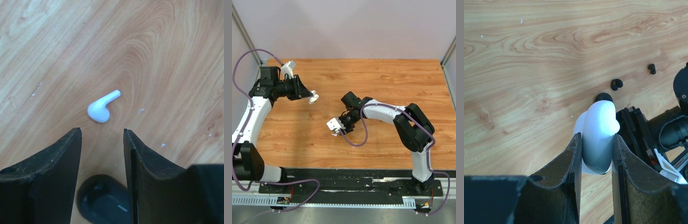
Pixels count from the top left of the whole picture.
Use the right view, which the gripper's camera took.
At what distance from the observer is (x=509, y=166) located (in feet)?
1.063

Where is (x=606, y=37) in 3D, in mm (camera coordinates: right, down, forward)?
(62, -152, 415)

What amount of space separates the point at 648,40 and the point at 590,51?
18.0 cm

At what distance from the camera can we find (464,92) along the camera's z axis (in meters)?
0.294

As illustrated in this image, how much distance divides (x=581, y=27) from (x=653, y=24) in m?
0.219

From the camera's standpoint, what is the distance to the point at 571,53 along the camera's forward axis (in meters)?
0.376

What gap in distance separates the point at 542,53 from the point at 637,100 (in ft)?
0.788

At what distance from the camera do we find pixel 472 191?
0.113 feet

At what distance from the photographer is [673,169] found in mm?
281

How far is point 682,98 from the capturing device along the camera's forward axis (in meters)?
0.221

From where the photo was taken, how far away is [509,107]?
32.2cm

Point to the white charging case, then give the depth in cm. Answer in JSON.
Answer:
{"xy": [599, 126], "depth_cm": 13.4}

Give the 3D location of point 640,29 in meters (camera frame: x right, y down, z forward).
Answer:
(0.154, -0.196, 0.468)

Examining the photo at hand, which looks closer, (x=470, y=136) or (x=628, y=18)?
(x=470, y=136)

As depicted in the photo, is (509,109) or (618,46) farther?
(618,46)

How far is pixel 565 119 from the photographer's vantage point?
0.371 m

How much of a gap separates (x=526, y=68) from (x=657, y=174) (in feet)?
0.965

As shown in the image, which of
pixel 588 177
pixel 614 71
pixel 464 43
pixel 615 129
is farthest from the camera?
pixel 614 71
